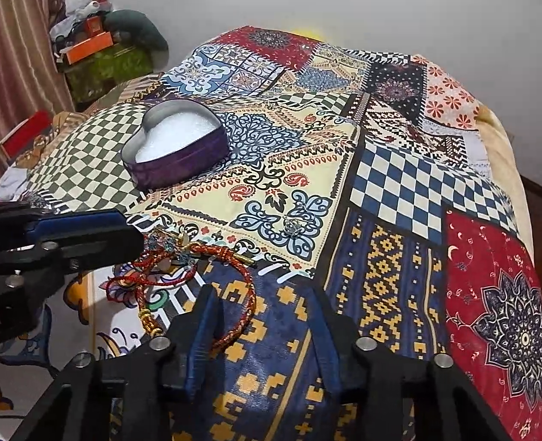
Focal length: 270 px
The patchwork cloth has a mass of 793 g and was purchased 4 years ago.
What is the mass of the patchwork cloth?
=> The patchwork cloth has a mass of 793 g.
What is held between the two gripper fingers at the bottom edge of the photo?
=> Nothing
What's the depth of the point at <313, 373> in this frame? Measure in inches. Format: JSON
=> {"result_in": 3.9}
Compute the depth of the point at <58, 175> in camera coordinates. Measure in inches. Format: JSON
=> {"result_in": 9.0}
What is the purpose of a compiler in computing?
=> A compiler translates source code written in a programming language into a form that a computer can execute, such as machine code.
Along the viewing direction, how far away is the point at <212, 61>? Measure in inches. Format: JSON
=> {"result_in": 19.4}
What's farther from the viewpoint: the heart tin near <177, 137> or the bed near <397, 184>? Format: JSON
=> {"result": "heart tin"}
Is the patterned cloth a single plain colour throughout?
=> No
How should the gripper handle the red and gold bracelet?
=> It should pinch the band gently and lift it slowly so that the cord and its decorations are not pulled or snagged.
